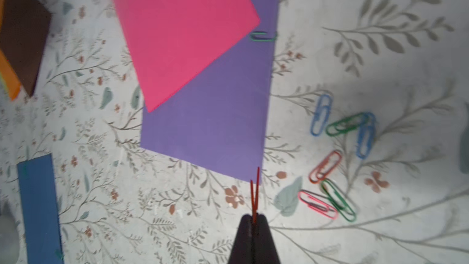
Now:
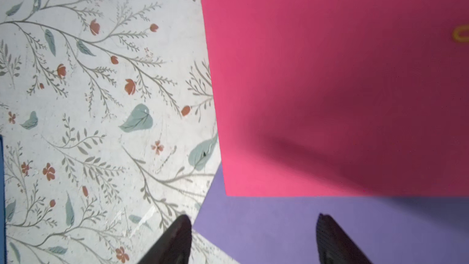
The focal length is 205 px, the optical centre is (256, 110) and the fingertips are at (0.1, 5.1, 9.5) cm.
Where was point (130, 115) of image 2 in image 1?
[102, 97]
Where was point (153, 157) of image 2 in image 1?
[116, 115]
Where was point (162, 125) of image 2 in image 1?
[117, 93]
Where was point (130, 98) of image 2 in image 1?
[101, 87]
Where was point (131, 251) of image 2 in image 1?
[118, 188]
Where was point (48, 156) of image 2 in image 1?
[72, 150]
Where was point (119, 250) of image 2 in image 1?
[113, 192]
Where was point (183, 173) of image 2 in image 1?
[130, 116]
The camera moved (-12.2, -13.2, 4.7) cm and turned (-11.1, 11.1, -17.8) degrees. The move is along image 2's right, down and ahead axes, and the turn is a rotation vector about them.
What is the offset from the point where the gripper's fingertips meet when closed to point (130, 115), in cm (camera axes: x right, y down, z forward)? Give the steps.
In image 1: (102, 97)
Lens distortion: small
Without the rotation = (102, 97) rotated by (11.1, -11.1, 17.8) degrees = (38, -17)
Disparity in y = -17 - 115 = -132 px
Pixels from centre = -17 - 110 = -127 px
Depth = (focal length × move down - pixels from centre × move ahead) / disparity = (205 × (-13.2) - (-127) × 4.7) / (-132) = (-2706 - (-596.9)) / (-132) = -2109.1 / (-132) = 16.0 cm
Right of the camera = (x - centre x) × depth / focal length = (130 - 256) × 16.0 / 205 = -9.8 cm
Down from the camera = (y - centre y) × depth / focal length = (115 - 110) × 16.0 / 205 = 0.4 cm
From the fingertips = (right, down, depth) - fingertips = (-9.8, 0.4, 16.0) - (0.1, 5.1, 9.5) = (-9.9, -4.7, 6.5) cm
Would closing now pinch that exact spot? no
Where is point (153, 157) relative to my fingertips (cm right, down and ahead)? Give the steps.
In image 1: (116, 115)
Lens distortion: small
Without the rotation = (116, 115) rotated by (11.1, -11.1, 17.8) degrees = (54, 13)
Disparity in y = 13 - 157 = -144 px
Pixels from centre = 13 - 110 = -97 px
Depth = (focal length × move down - pixels from centre × move ahead) / disparity = (205 × (-13.2) - (-97) × 4.7) / (-144) = (-2706 - (-455.9)) / (-144) = -2250.1 / (-144) = 15.6 cm
Right of the camera ≈ -7.8 cm
Down from the camera ≈ 3.3 cm
From the fingertips = (right, down, depth) - fingertips = (-7.8, 3.3, 15.6) - (0.1, 5.1, 9.5) = (-7.9, -1.8, 6.1) cm
Would closing now pinch that exact spot? no
